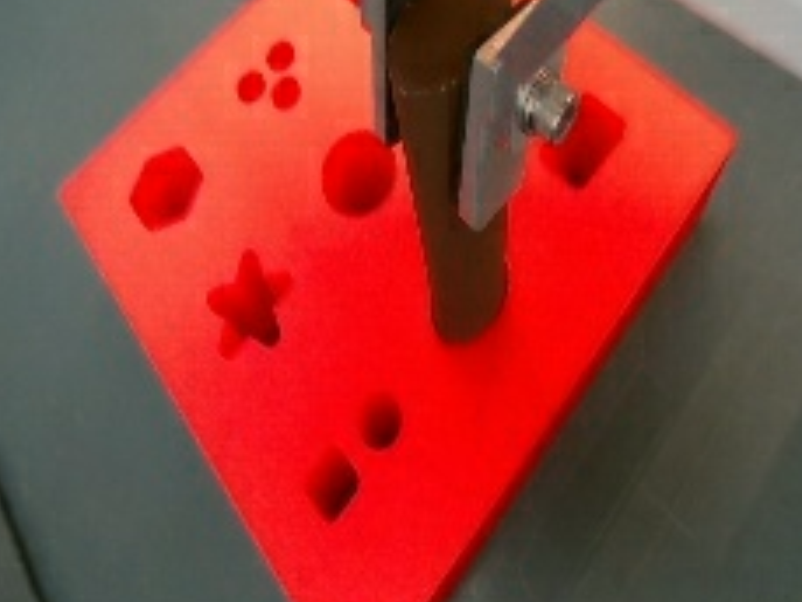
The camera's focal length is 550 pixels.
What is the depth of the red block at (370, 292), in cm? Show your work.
Actual size ≈ 23.6 cm
Opposite edges: (126, 127), (561, 421)
Size in the image = √((561 - 126)² + (421 - 127)²) = 525 px
Depth = focal length × actual size / size in the image = 550 × 23.6 / 525 = 24.7 cm
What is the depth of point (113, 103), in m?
0.358
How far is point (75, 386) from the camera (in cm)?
28.6
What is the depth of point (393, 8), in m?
0.131
